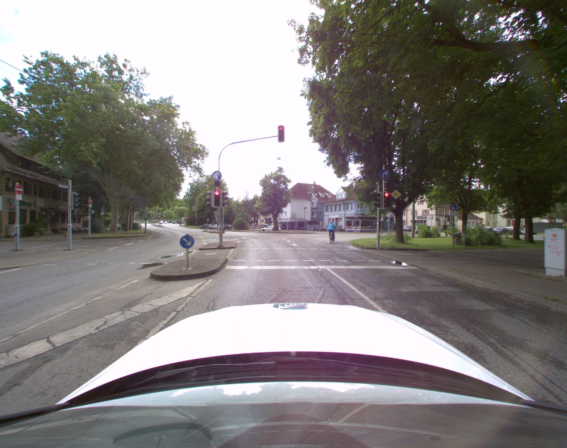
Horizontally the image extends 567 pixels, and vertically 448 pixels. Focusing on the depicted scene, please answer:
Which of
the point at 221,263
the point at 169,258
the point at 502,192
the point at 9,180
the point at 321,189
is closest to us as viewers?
the point at 221,263

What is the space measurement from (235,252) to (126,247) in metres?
9.03

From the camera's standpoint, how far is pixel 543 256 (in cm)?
605

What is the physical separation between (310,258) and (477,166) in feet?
71.0

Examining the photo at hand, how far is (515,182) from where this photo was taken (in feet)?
57.0

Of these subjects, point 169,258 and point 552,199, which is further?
point 552,199

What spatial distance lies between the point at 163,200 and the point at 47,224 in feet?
62.5

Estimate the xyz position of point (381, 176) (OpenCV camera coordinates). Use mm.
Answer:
(5518, -2695, 12433)

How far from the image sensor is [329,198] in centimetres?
5706

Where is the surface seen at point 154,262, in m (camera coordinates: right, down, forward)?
(-5.37, 1.60, 8.59)

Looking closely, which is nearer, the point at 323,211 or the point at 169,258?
the point at 169,258

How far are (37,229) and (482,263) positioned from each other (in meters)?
38.4

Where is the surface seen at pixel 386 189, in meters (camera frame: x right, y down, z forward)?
(7.64, -2.55, 16.32)

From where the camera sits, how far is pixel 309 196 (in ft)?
206

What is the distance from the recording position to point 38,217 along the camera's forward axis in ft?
83.0

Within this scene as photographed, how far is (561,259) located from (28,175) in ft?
134

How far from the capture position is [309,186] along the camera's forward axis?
67.3 metres

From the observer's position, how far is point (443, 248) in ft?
45.7

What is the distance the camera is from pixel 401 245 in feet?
47.0

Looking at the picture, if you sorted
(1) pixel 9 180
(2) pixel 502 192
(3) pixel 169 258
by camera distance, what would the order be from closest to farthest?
1. (3) pixel 169 258
2. (2) pixel 502 192
3. (1) pixel 9 180

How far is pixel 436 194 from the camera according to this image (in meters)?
27.2

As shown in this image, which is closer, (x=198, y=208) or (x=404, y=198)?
(x=404, y=198)

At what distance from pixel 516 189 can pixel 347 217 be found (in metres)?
30.5
